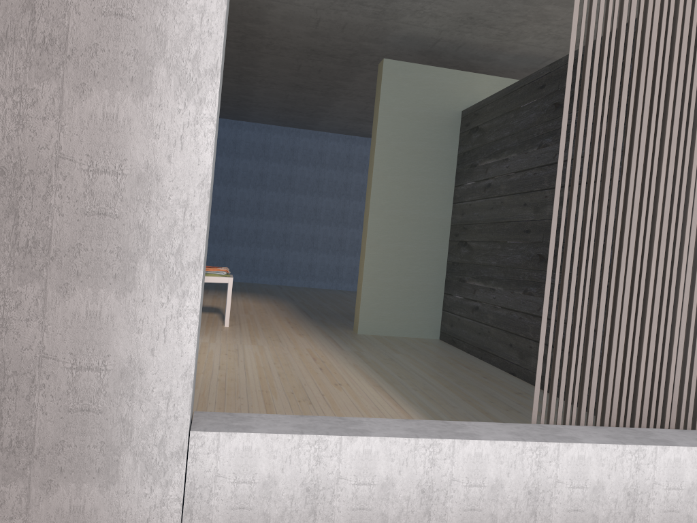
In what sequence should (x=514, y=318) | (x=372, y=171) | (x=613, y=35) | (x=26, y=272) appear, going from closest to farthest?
(x=26, y=272), (x=613, y=35), (x=514, y=318), (x=372, y=171)

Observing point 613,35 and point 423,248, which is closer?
point 613,35

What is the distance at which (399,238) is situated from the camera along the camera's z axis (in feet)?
18.3

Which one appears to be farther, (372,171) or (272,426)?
(372,171)

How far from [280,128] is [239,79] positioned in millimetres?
2879

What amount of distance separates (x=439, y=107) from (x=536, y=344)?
8.52ft

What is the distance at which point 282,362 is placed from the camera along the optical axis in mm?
3907

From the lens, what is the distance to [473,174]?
17.1ft

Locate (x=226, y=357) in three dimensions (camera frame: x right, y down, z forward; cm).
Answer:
(-79, 62, 389)

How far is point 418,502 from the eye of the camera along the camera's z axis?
5.67ft

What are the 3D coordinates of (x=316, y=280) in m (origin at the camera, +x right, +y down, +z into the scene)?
(-0.58, 0.35, 10.75)

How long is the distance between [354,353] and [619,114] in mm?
2845

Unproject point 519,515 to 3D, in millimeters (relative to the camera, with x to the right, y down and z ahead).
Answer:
(506, 754, 1791)

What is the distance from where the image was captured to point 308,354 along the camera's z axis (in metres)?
4.28

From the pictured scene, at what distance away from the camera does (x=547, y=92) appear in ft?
13.4

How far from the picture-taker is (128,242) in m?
1.54

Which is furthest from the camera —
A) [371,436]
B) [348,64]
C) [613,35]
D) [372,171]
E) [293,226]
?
[293,226]

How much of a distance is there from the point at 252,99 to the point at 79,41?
24.5 feet

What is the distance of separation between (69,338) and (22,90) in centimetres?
62

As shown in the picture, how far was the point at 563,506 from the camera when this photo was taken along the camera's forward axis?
5.96 feet

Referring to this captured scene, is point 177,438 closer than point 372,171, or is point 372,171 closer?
point 177,438

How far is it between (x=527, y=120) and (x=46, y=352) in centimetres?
370

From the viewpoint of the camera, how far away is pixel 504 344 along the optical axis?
14.4 feet
